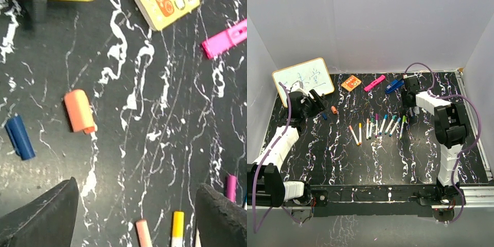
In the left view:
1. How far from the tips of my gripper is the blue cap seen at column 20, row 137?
0.167 metres.
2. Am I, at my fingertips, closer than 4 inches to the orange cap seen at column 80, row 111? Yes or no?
no
